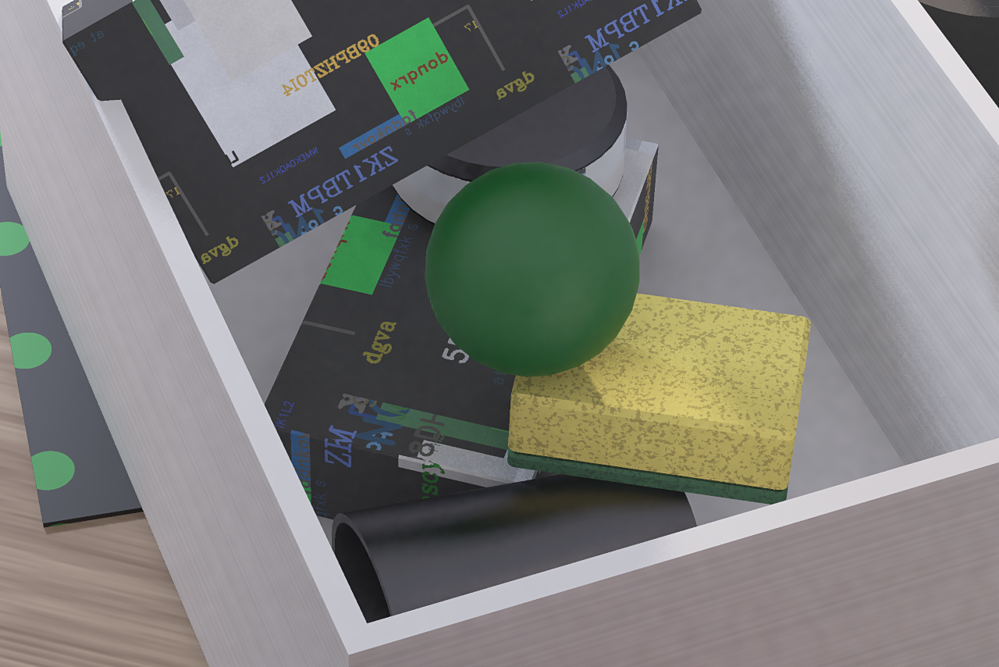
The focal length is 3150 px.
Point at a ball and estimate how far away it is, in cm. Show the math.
Pixel: (532, 269)
Opposite edges: (532, 162), (532, 376)
Size in the image = 376 - 162 = 214 px
Real size ≈ 6.5 cm
Distance = focal length × real size / size in the image = 3150 × 6.5 / 214 = 95.7 cm
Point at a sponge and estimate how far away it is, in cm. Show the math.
Pixel: (673, 404)
Opposite edges: (543, 375), (798, 412)
Size in the image = √((798 - 543)² + (412 - 375)²) = 258 px
Real size ≈ 8.1 cm
Distance = focal length × real size / size in the image = 3150 × 8.1 / 258 = 98.9 cm
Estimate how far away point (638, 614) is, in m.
0.855
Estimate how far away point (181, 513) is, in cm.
100.3
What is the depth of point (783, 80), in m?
1.108
